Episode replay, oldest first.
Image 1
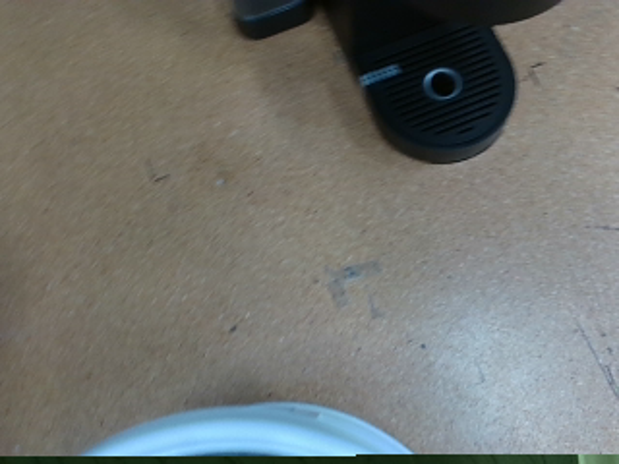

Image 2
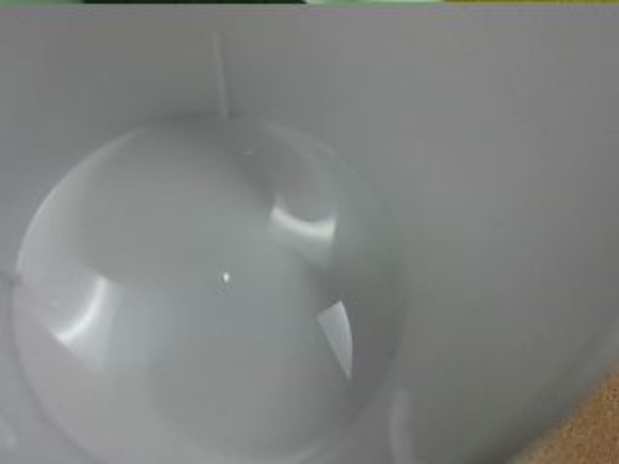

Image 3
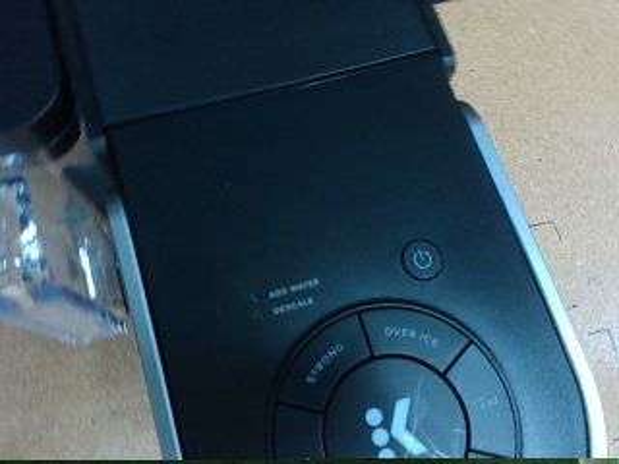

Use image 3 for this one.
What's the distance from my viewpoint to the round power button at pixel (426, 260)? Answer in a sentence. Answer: From where the picture was taken, the round power button at pixel (426, 260) is about 17.3 cm away.
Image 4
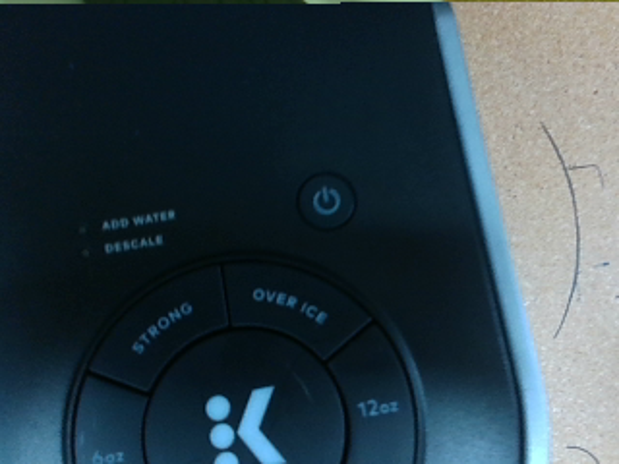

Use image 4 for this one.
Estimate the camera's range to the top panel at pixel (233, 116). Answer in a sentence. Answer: The top panel at pixel (233, 116) appears at a camera distance of 12.5 cm.
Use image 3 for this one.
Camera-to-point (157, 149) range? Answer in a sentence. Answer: The z-distance from the camera to point (157, 149) is 17.5 cm.
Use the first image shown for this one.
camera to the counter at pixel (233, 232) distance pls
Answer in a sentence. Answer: The counter at pixel (233, 232) lies at roughly 49.5 cm from the camera.
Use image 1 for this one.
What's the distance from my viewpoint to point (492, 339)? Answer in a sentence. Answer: The depth of point (492, 339) is 46.0 cm.
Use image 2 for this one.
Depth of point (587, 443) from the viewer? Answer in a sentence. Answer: In camera coordinates, point (587, 443) has a depth of 37.5 cm.
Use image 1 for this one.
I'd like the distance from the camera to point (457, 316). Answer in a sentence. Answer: The camera depth at point (457, 316) is 46.6 cm.
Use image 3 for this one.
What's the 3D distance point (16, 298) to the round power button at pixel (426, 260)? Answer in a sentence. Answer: The 3D distance between point (16, 298) and the round power button at pixel (426, 260) comes to 13.9 cm.
